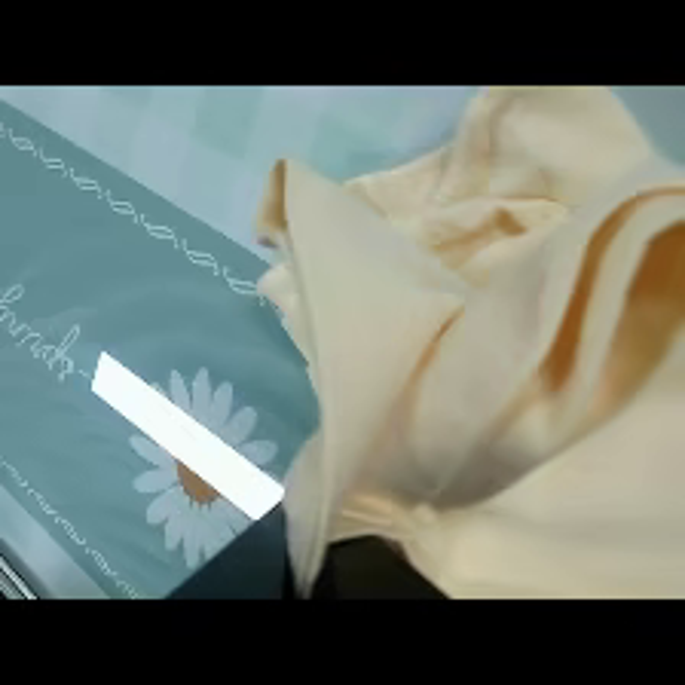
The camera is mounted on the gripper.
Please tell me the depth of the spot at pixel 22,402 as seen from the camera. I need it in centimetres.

That's 55 cm.

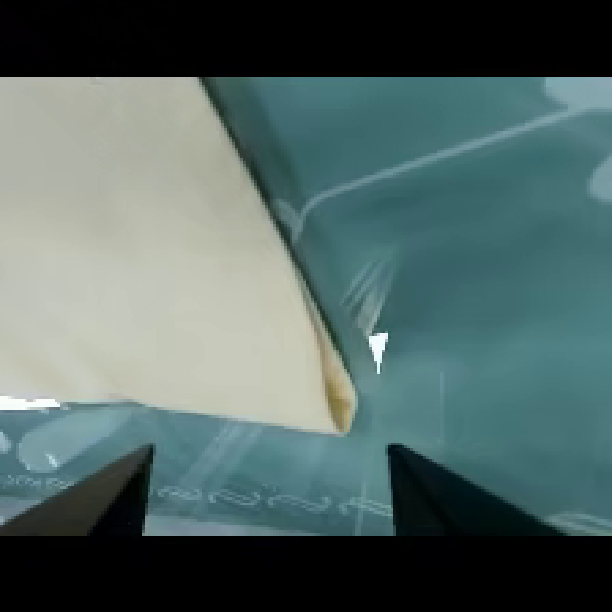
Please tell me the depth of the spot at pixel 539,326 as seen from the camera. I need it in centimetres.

That's 17 cm.

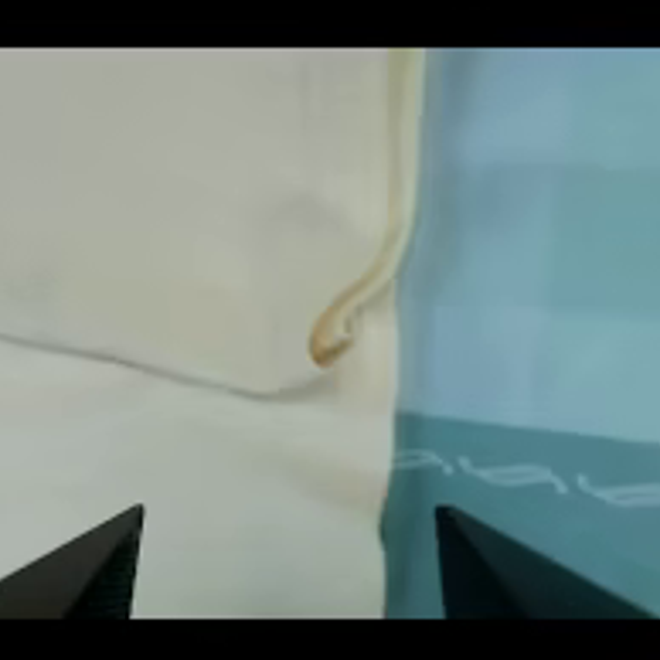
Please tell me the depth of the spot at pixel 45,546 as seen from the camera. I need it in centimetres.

That's 38 cm.

